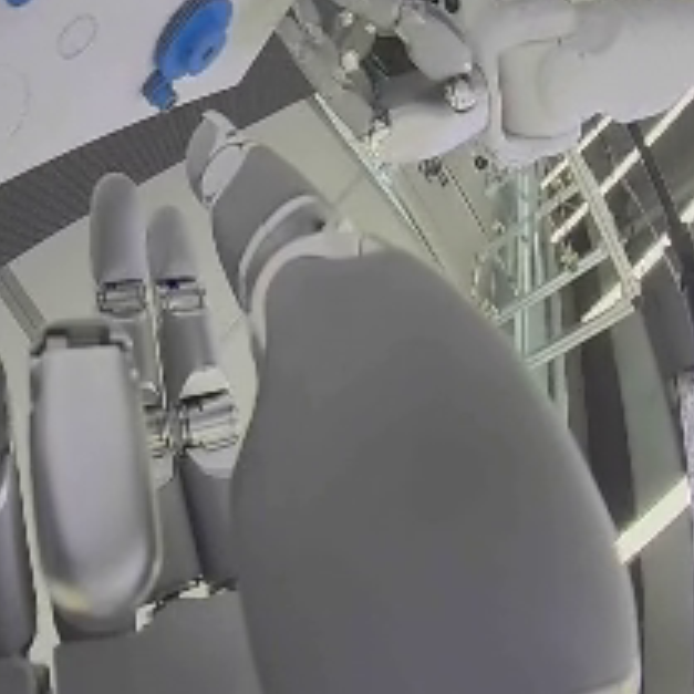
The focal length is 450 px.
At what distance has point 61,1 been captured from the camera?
5.71 inches

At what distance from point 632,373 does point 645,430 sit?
1.094 ft

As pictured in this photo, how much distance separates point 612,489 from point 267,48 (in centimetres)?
232.0

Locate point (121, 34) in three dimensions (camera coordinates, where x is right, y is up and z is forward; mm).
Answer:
(-124, 141, 204)

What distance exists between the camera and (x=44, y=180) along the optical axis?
25.0cm

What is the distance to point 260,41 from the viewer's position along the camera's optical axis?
0.391 m

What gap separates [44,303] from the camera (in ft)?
3.103

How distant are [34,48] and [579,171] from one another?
134.8 cm

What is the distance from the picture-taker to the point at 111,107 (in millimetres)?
257

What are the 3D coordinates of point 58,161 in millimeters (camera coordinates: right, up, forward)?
(-193, 101, 248)

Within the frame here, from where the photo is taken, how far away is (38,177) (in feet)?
0.784

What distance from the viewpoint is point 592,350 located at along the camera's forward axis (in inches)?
104.16

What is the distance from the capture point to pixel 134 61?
0.237 meters

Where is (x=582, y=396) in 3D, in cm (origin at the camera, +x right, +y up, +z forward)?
(140.1, -24.4, 246.9)

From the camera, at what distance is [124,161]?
349mm
